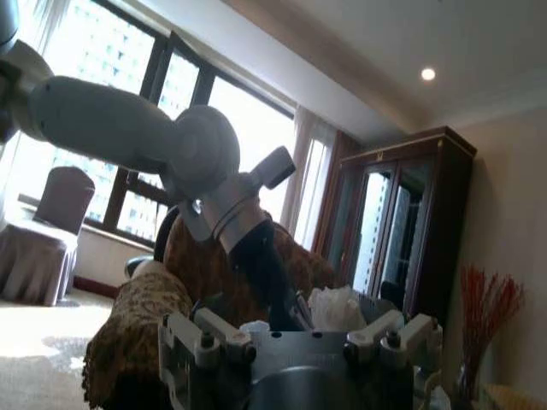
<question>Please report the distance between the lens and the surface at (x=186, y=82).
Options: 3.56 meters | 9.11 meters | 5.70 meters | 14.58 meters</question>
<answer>3.56 meters</answer>
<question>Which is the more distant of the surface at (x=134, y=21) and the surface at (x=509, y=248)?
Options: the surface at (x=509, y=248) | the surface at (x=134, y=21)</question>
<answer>the surface at (x=134, y=21)</answer>
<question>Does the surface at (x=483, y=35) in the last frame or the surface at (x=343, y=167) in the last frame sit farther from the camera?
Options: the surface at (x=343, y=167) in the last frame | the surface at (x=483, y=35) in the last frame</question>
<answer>the surface at (x=343, y=167) in the last frame</answer>
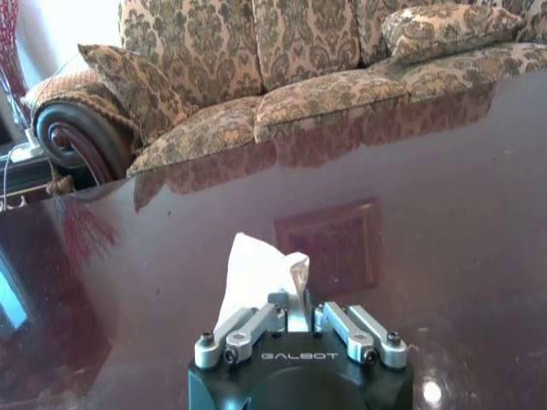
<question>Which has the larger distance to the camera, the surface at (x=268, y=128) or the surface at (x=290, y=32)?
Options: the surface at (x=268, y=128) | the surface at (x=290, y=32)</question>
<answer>the surface at (x=290, y=32)</answer>
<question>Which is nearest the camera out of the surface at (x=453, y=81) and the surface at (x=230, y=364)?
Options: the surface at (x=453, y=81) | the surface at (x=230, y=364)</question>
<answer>the surface at (x=230, y=364)</answer>
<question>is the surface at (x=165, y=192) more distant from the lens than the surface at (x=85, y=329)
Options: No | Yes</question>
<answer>Yes</answer>
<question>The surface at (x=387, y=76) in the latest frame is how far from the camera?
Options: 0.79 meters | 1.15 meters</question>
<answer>1.15 meters</answer>
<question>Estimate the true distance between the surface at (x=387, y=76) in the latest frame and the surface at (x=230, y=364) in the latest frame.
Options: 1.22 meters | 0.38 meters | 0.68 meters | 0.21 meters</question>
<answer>1.22 meters</answer>
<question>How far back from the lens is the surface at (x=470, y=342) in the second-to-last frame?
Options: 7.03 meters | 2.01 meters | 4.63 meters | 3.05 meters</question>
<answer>2.01 meters</answer>
